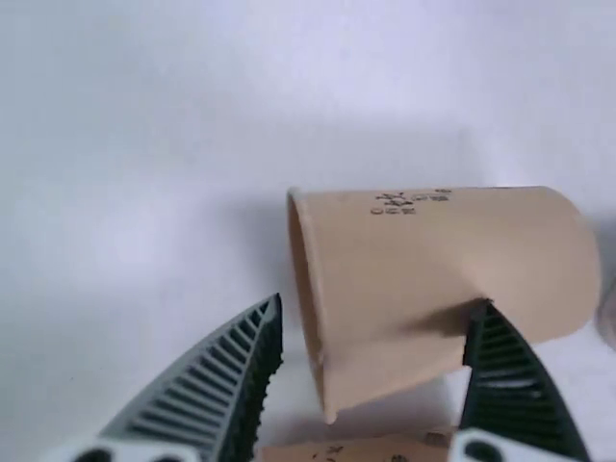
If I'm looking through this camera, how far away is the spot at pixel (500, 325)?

0.109 m or so.

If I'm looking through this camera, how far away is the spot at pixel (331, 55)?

0.196 m or so.

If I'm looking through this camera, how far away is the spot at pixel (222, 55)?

0.195 m or so.

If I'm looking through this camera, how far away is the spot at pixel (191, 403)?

0.090 m or so.

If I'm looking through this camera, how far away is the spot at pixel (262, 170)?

0.200 m or so.

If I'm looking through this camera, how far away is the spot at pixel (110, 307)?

0.205 m or so.

